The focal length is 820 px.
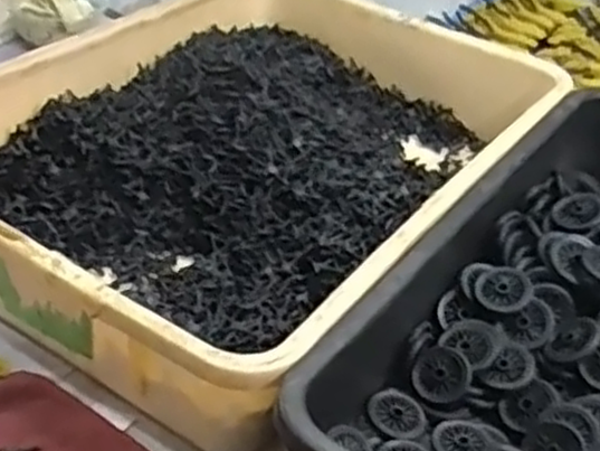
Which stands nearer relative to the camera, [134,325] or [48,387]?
[134,325]

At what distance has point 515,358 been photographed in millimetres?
545

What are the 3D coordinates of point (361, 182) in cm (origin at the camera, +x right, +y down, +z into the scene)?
(4.7, -3.2, 65.0)

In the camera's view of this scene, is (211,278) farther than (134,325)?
Yes

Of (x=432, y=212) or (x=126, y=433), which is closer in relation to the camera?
(x=126, y=433)

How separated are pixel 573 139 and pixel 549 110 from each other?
6.4 cm

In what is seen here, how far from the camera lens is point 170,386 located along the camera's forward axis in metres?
0.474

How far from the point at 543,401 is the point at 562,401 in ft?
0.037

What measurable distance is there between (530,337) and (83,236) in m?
0.331

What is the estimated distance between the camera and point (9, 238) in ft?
1.575

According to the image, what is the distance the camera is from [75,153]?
2.158ft

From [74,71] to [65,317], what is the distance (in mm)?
269

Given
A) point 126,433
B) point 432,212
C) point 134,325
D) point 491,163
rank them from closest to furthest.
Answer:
point 134,325 → point 126,433 → point 432,212 → point 491,163

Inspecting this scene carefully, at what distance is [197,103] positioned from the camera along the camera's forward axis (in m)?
0.702

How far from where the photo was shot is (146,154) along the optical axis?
657 mm

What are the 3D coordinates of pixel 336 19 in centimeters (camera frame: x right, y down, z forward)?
(3.7, -21.1, 88.4)

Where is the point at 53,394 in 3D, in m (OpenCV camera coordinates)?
(-0.155, 0.106, 0.502)

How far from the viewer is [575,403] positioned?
520 mm

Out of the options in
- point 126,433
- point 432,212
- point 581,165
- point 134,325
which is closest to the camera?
point 134,325

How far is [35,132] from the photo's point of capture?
66.4 centimetres

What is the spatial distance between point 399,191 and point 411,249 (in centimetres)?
13.2

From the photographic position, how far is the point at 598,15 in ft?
3.198

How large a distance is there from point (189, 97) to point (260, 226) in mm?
154
